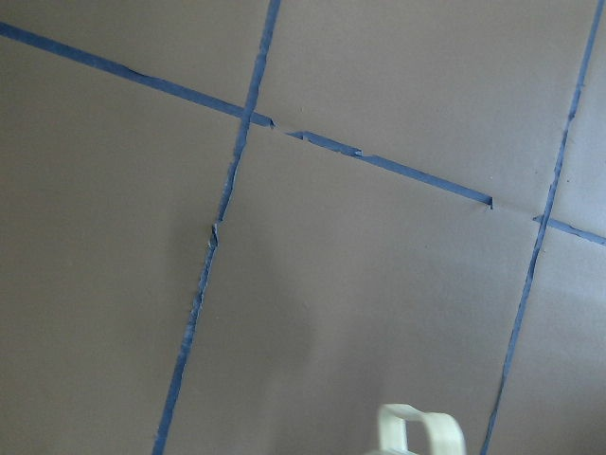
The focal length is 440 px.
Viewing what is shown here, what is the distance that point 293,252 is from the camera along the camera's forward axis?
1.456 feet

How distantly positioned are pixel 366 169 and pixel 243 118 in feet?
0.455

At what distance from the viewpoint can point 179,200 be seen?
402 mm

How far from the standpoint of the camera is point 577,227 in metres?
0.575

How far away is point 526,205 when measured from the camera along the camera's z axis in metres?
0.543

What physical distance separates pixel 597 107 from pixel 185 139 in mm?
522

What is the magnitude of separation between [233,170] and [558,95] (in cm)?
41.8

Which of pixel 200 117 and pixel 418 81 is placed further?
pixel 418 81

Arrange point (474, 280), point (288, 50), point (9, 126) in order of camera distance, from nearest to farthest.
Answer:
point (9, 126) → point (288, 50) → point (474, 280)

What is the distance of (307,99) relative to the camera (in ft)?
1.426

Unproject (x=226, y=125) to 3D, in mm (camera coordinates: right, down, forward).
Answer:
(-71, -97, 410)

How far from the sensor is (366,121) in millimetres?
459

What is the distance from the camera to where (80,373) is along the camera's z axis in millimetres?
386

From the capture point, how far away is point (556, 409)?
0.591 m

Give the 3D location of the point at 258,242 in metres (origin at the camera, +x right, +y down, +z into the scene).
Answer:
(-0.044, 0.012, 0.431)

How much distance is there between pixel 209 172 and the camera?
409 mm

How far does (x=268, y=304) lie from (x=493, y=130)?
330 millimetres

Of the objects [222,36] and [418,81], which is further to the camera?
[418,81]

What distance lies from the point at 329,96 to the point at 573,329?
1.491 feet

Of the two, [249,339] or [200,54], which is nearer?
[200,54]

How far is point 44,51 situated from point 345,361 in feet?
1.318

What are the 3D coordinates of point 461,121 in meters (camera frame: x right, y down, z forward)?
(0.179, -0.123, 0.499)

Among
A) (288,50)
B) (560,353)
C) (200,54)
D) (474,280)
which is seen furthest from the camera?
(560,353)
